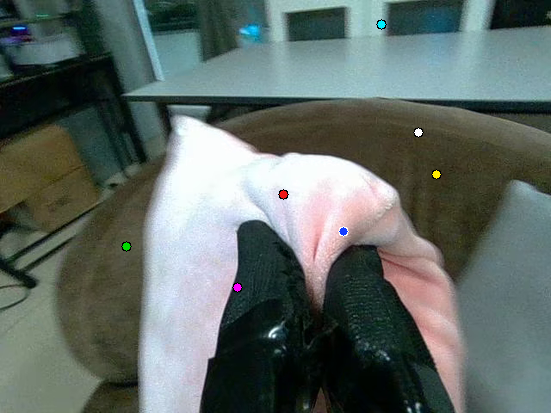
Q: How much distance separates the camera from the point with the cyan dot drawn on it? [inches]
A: Judging by eye, the point with the cyan dot drawn on it is 43.8 in from the camera.
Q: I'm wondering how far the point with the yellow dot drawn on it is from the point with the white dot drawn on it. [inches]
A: A straight line from the point with the white dot drawn on it to the point with the yellow dot drawn on it would be 2.7 in long.
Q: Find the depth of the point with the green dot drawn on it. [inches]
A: The z-distance from the camera to the point with the green dot drawn on it is 20.3 in.
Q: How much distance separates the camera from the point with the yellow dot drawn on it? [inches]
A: Judging by eye, the point with the yellow dot drawn on it is 18.9 in from the camera.
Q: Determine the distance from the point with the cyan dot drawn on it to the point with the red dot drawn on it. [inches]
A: The real-world distance between the point with the cyan dot drawn on it and the point with the red dot drawn on it is approximately 48.1 in.
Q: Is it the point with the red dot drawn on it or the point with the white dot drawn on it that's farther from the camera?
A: Between the point with the red dot drawn on it and the point with the white dot drawn on it, the greater distance from the camera belongs to the point with the white dot drawn on it.
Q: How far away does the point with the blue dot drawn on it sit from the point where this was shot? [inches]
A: The z-distance from the camera to the point with the blue dot drawn on it is 2.9 in.
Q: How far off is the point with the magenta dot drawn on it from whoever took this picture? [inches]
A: The distance between the lens and the point with the magenta dot drawn on it is 2.6 in.
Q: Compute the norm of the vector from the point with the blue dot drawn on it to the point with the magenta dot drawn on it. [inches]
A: The distance from the point with the blue dot drawn on it to the point with the magenta dot drawn on it is 1.0 in.
